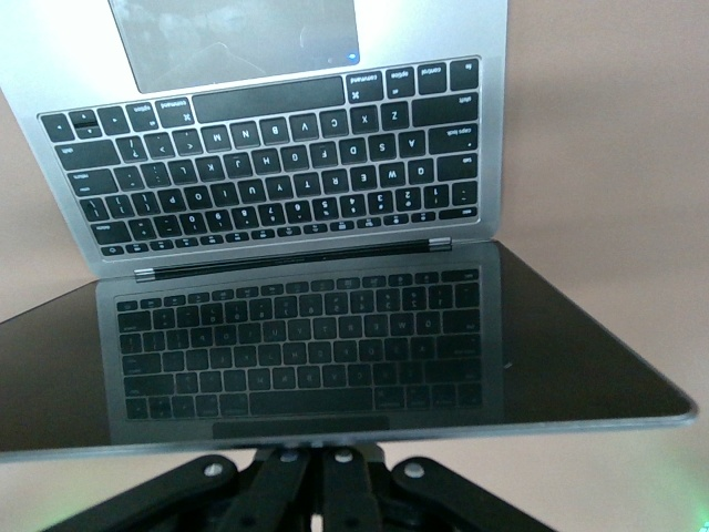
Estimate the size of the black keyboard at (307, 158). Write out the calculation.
Actual size: about 27.0 cm
Edge pixels: (71, 185), (476, 139)
Size in the image = sqrt((476 - 71)^2 + (185 - 139)^2) = 408 px
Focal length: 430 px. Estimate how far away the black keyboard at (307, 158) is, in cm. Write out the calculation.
Distance = focal length * actual size / size in the image = 430 * 27.0 / 408 = 28.5 cm
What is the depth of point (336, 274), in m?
0.271
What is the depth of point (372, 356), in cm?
16.1
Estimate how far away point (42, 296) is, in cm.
33.5
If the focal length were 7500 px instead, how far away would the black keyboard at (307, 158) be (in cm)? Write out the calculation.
Distance = focal length * actual size / size in the image = 7500 * 27.0 / 408 = 496.3 cm
